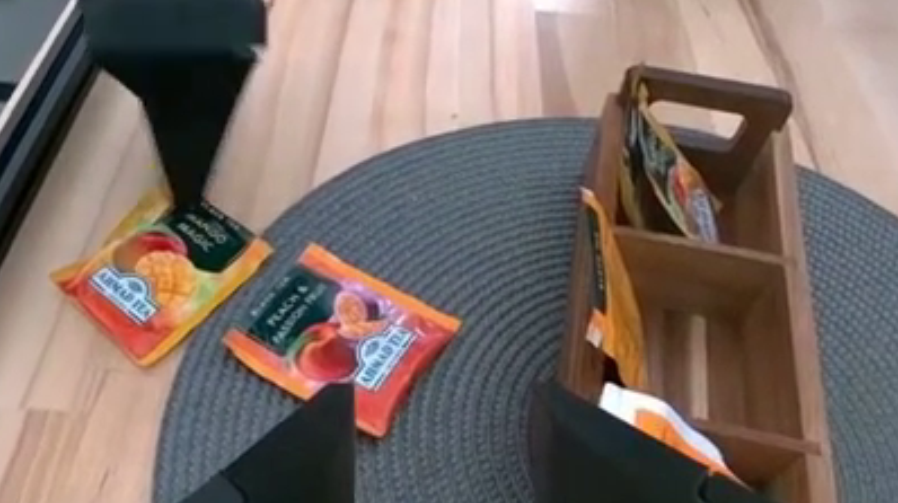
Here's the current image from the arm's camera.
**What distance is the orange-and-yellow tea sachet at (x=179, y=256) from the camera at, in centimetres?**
31.9 centimetres

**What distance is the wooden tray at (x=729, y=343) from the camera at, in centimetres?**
29.5 centimetres

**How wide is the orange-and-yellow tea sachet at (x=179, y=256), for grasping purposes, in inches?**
2.9 inches

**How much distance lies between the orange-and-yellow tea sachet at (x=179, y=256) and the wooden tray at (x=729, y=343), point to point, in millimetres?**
233 millimetres

